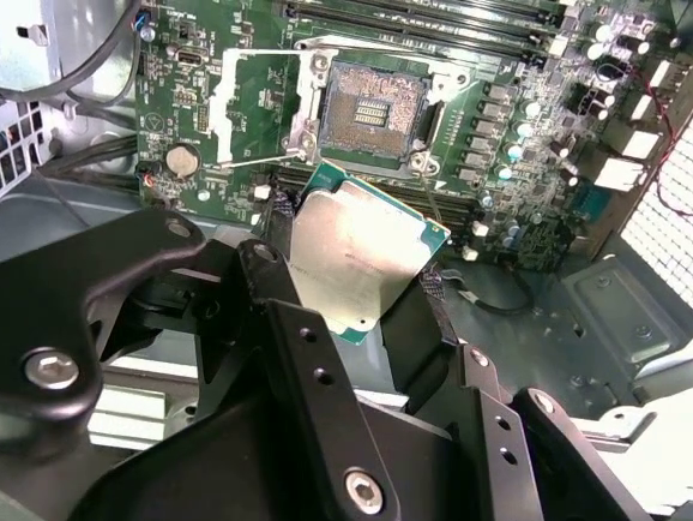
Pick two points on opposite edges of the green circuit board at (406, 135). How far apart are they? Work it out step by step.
True span ≈ 28.8 cm
Edges: (139, 135), (598, 135)
Span in the image = 598 - 139 = 459 px
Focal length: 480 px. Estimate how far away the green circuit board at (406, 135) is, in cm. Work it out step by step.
Distance from the camera = focal length · true span / span in the image = 480 · 28.8 / 459 = 30.1 cm
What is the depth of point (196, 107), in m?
0.29
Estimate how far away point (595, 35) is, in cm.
25.5
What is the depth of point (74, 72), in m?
0.22
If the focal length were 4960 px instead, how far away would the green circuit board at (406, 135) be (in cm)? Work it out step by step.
Distance from the camera = focal length · true span / span in the image = 4960 · 28.8 / 459 = 311.2 cm
